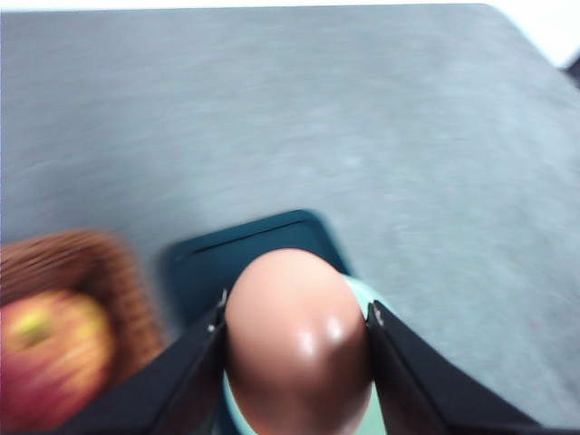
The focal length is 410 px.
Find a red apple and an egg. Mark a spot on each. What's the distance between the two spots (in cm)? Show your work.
Red apple: at (57, 335), depth ≈ 23.3 cm
Egg: at (299, 360), depth ≈ 10.2 cm
Gap in the image plane ≈ 14.0 cm
Depth gap = 23.3 - 10.2 = 13.1 cm
Straight-line distance = √(gap in the image plane² + depth gap²) = √(14.0² + 13.1²) = 19.2 cm
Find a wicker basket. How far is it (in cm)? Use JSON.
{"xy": [87, 262], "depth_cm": 28.7}
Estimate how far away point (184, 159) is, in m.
0.42
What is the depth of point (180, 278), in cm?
35.2
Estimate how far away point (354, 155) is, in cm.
50.2
